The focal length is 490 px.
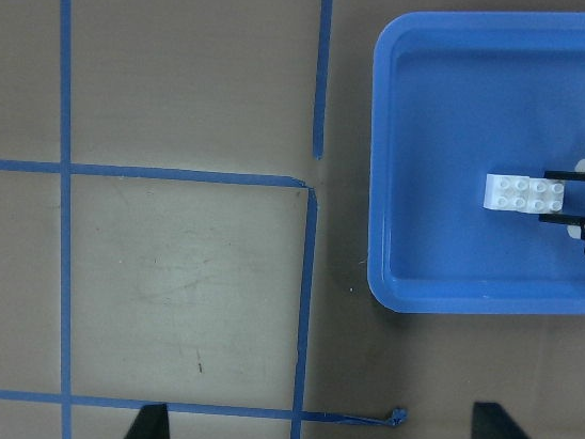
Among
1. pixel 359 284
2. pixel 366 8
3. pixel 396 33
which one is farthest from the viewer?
pixel 359 284

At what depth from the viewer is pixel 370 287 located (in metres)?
0.459

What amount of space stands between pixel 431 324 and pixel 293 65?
0.942ft

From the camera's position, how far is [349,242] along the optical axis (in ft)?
1.596

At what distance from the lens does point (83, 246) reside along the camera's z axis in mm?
491

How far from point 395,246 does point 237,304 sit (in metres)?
0.168

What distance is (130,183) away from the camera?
1.582 ft

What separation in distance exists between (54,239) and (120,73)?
0.580 ft

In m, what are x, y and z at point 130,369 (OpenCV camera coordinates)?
(-0.168, 0.155, 0.508)

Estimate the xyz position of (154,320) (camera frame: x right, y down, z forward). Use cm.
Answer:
(-14.1, 10.4, 50.1)

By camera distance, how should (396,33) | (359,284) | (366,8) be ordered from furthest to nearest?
(359,284)
(366,8)
(396,33)

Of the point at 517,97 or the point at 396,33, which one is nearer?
the point at 396,33

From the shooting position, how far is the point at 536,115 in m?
0.465

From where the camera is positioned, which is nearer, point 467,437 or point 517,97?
point 517,97

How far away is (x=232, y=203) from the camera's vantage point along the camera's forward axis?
1.585 feet

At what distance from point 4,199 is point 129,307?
16.3cm

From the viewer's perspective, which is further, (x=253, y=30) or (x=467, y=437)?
(x=467, y=437)

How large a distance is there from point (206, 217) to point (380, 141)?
0.596 ft

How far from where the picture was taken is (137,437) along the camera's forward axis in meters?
0.122

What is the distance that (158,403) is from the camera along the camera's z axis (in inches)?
20.17

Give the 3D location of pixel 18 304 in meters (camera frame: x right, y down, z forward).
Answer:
(-0.281, 0.088, 0.501)

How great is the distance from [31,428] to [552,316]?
1.815ft

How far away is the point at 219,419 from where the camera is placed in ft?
1.688
